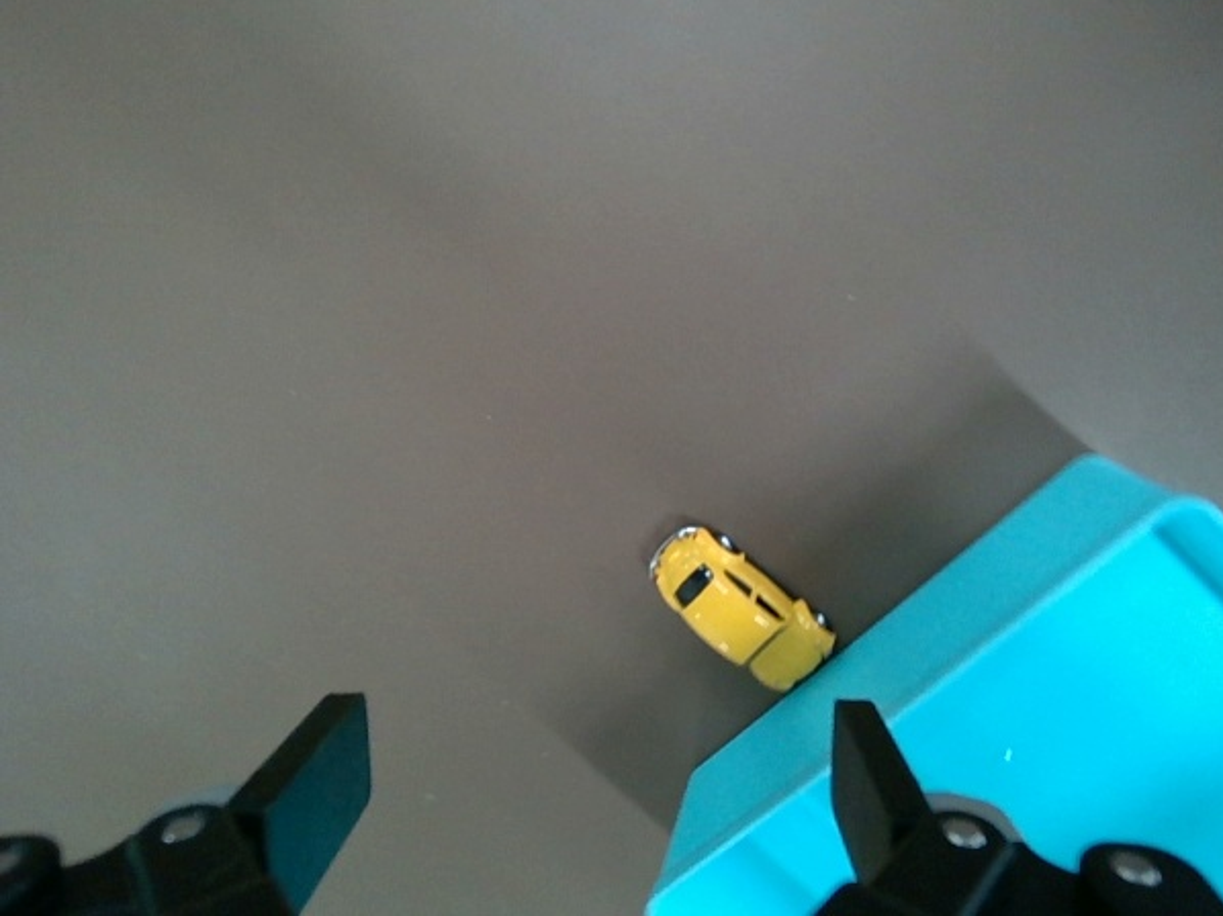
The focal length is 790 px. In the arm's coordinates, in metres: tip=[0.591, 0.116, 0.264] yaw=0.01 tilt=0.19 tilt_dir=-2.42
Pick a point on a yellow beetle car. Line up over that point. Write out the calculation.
Yellow beetle car: pixel (743, 614)
Going straight down, the gripper lands at: (705, 420)
Offset right in the image ≈ 0.022 m
Offset up in the image ≈ -0.095 m
Image right, in the arm's axes = (cos(yaw), sin(yaw)) = (cos(0.01), sin(0.01)) = (1.000, 0.010)
Image up, in the arm's axes = (-sin(yaw), cos(yaw)) = (-0.010, 1.000)
Move = offset right × image right + offset up × image up = 0.022 × (1.000, 0.010) + (-0.095) × (-0.010, 1.000) = (0.023, -0.095) m
Goal = tip + move = (0.591, 0.116) + (0.023, -0.095) = (0.614, 0.021) m
Distance to move = √(0.023² + (-0.095)²) = 0.098 m
Lined up before the move (within 0.02 m)? 0.098 ≥ 0.02, so no
